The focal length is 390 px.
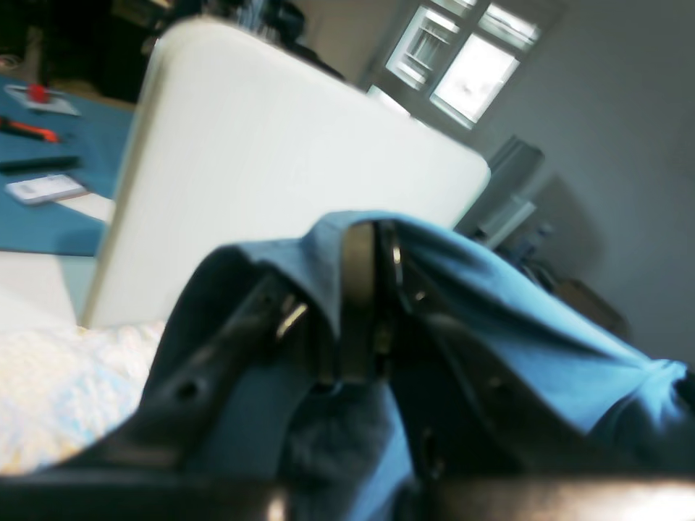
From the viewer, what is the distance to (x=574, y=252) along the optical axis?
2.307 meters

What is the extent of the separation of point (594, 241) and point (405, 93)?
174.9cm

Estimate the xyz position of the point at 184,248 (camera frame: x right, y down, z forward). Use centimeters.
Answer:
(-23.2, -1.7, 56.6)

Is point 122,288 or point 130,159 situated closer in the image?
point 130,159

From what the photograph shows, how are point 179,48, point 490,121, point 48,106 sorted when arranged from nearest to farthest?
point 179,48 < point 48,106 < point 490,121

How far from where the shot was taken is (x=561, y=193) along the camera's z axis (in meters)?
2.357

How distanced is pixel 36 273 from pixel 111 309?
0.147 m

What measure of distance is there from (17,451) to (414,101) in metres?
3.089

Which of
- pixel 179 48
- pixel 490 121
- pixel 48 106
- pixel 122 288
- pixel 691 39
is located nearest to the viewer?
pixel 179 48

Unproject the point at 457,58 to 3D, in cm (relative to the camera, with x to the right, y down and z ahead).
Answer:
(79.5, -144.8, 281.4)

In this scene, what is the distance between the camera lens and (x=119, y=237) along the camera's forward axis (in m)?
0.502

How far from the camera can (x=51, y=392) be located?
1.604 feet

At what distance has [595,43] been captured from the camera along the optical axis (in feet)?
7.473

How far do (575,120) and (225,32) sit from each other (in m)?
2.519

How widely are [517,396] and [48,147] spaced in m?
1.065

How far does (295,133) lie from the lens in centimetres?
53.4

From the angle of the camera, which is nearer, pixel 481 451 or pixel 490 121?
pixel 481 451

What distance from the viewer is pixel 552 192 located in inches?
94.06

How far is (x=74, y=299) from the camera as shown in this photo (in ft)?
1.980

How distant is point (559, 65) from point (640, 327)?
1622 millimetres

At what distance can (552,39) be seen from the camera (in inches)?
95.40

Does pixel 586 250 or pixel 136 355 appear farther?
pixel 586 250

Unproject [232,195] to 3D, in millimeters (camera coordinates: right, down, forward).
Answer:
(-158, -90, 549)
